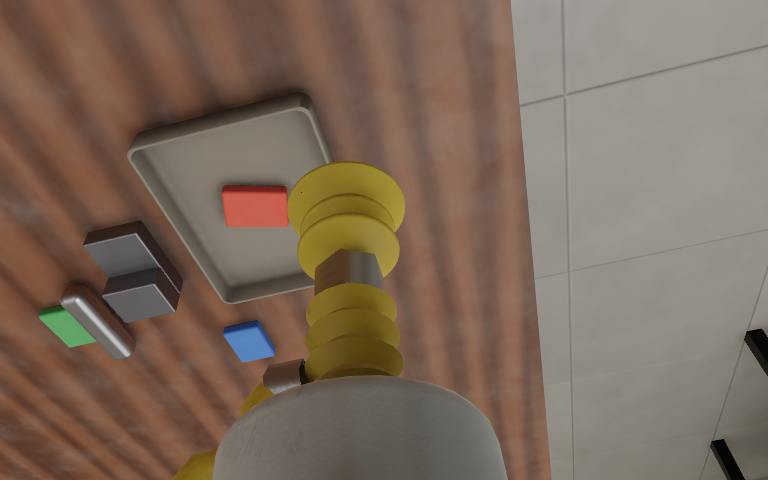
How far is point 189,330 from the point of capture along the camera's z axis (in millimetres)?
603

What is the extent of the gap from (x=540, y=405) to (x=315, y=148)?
485 mm

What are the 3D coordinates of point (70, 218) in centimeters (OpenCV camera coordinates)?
(-26.3, -1.8, 49.3)

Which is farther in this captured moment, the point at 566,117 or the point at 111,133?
the point at 566,117

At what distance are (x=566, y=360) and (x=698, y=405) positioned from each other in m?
0.713

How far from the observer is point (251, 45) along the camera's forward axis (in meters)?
0.402

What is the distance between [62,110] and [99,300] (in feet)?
0.665

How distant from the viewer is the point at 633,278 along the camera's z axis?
1.765m

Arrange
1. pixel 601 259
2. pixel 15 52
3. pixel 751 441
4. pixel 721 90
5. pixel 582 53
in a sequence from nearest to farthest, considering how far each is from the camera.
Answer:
pixel 15 52, pixel 582 53, pixel 721 90, pixel 601 259, pixel 751 441

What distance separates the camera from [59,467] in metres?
0.773

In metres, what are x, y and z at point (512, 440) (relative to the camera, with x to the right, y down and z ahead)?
(0.179, 0.279, 0.816)

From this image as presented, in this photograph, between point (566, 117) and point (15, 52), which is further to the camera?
point (566, 117)

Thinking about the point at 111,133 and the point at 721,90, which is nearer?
the point at 111,133

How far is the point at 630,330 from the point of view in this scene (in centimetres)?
194.4

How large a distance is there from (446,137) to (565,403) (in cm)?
200.7

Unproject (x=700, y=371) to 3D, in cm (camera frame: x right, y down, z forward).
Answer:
(116.0, 48.2, 214.9)

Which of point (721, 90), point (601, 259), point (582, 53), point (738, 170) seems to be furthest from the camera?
point (601, 259)

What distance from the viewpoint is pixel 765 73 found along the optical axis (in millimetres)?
1318

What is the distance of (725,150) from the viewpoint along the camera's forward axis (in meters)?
1.459

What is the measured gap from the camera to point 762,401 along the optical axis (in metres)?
2.335

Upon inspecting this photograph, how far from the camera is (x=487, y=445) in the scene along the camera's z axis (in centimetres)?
7.3

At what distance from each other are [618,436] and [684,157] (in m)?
1.438

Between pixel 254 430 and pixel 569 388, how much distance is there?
2267 millimetres
